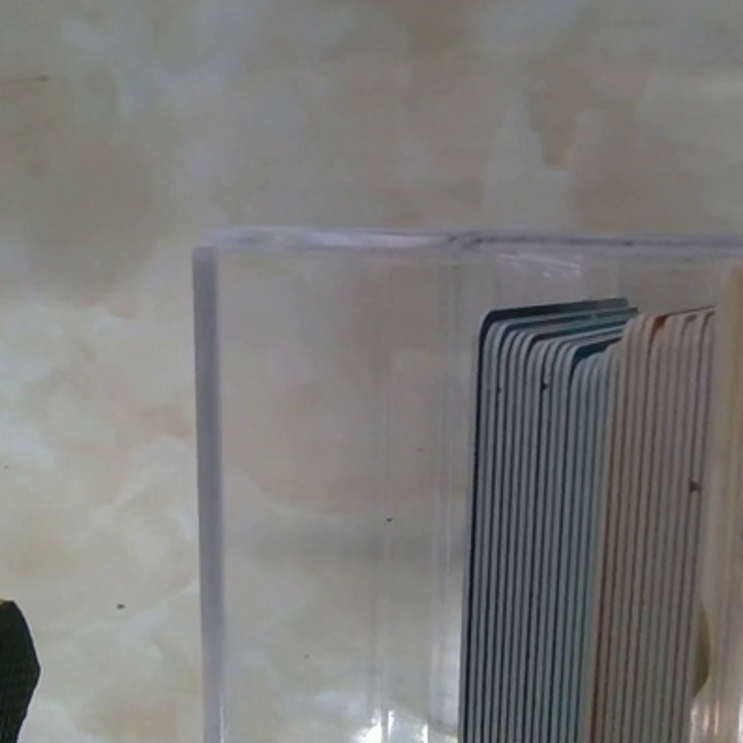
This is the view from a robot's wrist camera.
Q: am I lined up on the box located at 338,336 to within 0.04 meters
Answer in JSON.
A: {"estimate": true}
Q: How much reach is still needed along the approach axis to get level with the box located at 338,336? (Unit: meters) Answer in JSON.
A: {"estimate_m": 0.064}
